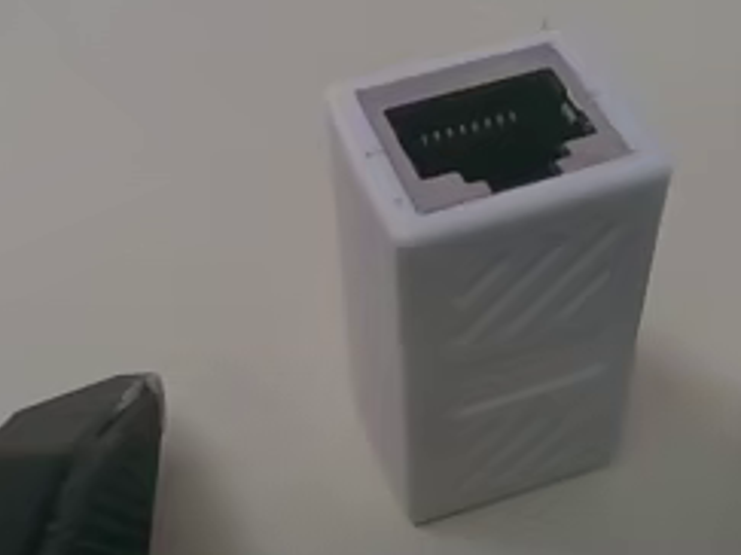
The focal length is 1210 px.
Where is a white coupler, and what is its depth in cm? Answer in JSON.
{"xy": [495, 300], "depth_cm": 8.7}
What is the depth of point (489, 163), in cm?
8.5
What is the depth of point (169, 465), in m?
0.11
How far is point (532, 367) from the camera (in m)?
0.09
